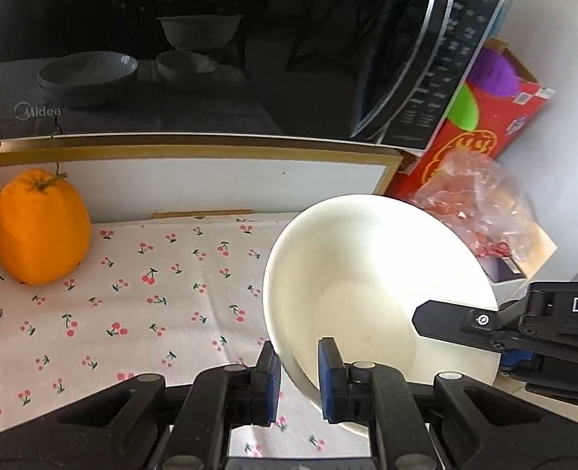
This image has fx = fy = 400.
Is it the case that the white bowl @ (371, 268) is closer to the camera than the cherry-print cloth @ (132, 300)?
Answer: yes
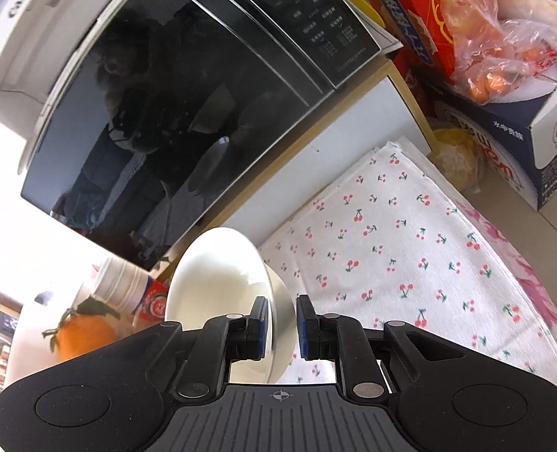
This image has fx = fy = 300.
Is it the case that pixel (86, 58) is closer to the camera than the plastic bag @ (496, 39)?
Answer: yes
